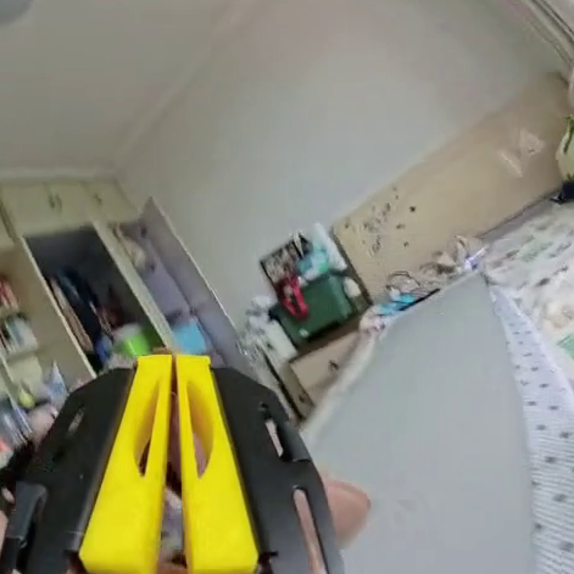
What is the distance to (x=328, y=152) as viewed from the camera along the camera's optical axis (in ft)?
8.130

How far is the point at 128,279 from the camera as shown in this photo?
95.81 inches

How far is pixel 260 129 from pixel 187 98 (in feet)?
2.740

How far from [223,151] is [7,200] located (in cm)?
178.8

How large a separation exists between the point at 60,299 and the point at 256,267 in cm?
152.3

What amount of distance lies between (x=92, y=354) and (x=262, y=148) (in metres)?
2.021

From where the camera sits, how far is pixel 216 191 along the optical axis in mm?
2832

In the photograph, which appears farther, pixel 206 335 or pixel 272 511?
pixel 206 335

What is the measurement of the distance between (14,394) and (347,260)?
2558 mm

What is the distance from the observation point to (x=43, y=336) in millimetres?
2072

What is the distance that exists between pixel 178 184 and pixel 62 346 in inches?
68.44

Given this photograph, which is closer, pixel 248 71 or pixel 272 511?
pixel 272 511

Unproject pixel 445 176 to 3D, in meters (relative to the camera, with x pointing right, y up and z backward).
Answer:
(1.058, 0.734, -2.188)

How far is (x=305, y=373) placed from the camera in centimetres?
214.5

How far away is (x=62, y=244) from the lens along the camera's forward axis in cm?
236.4

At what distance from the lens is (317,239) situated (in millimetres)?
2493

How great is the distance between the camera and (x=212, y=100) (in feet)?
9.040

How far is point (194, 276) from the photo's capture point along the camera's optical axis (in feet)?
9.542

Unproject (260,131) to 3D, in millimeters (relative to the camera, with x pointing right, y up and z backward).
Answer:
(-146, 1221, -2633)

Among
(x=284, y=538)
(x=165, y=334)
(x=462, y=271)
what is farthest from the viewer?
(x=165, y=334)

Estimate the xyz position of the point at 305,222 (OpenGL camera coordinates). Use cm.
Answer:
(14.4, 47.2, -258.8)

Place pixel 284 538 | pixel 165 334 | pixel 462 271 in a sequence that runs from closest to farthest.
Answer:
pixel 284 538 < pixel 462 271 < pixel 165 334
